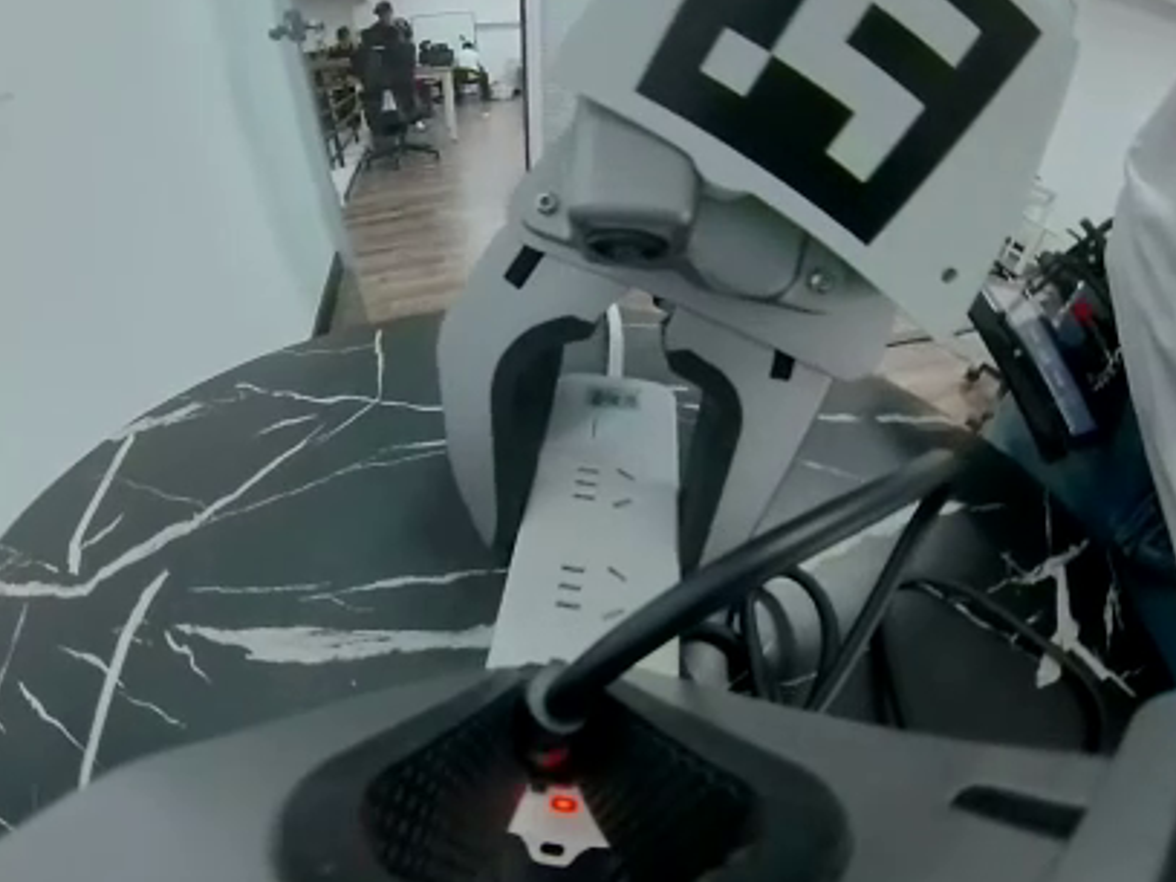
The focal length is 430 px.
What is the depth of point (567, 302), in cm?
11.2
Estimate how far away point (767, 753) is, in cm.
5.9
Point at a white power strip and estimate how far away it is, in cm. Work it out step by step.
Position in the image: (599, 533)
Opposite edges: (528, 514), (677, 550)
Size in pixels = √((677 − 528)² + (550 − 514)²) = 153 px
Actual size ≈ 5.2 cm
Depth = focal length × actual size ÷ size in pixels = 430 × 5.2 ÷ 153 = 14.6 cm
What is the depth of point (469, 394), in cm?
12.9
